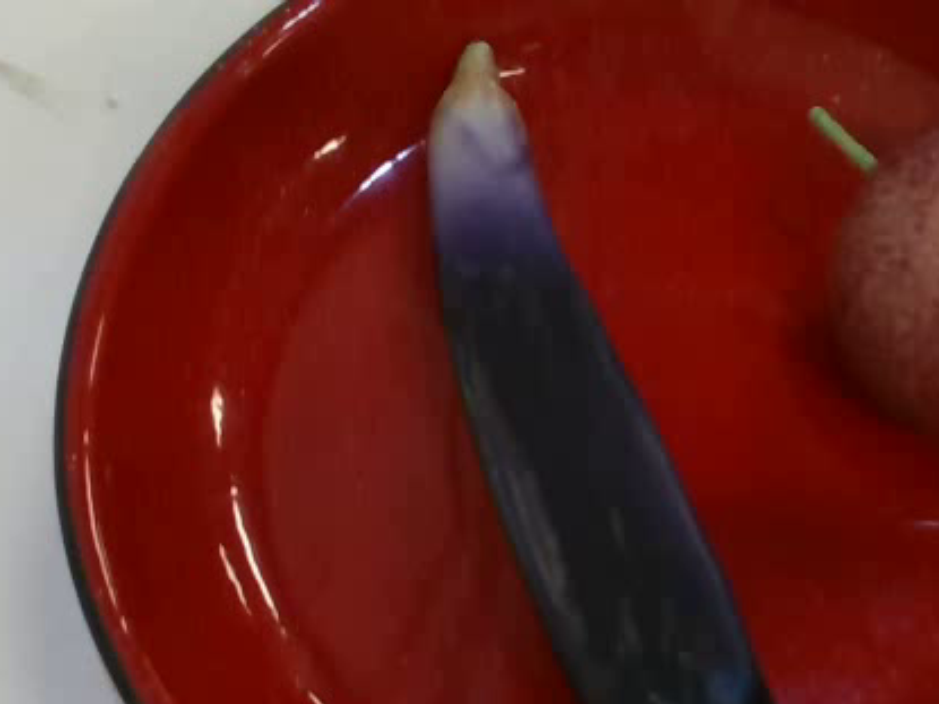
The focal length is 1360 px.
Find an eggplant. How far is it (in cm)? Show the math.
Pixel: (614, 555)
Edge pixels: (499, 507), (659, 438)
Size in pixels = √((659 - 499)² + (507 - 438)²) = 174 px
Actual size ≈ 3.5 cm
Distance from the camera = focal length × actual size / size in pixels = 1360 × 3.5 / 174 = 27.4 cm
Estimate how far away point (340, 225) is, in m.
0.333
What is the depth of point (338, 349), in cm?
32.6
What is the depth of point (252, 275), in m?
0.327
